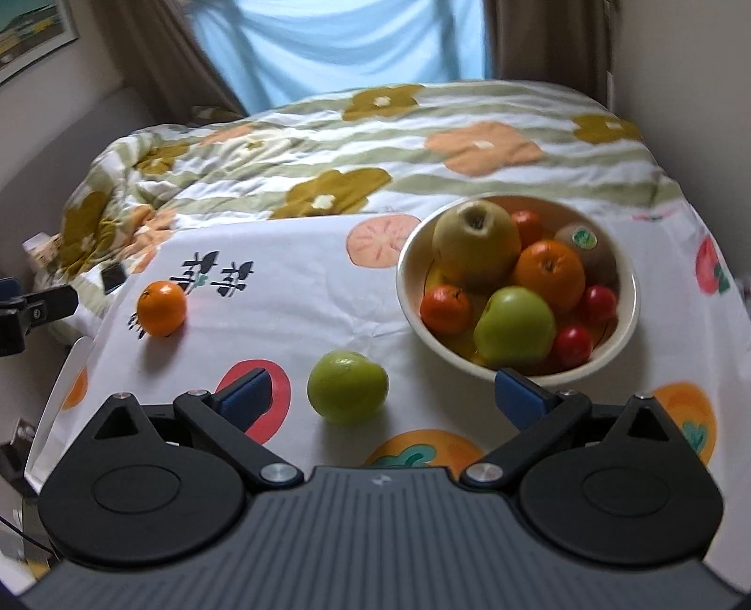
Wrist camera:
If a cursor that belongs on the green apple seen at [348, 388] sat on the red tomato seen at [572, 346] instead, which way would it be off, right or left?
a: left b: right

b

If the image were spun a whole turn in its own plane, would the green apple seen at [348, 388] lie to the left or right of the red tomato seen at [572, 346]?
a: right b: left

b

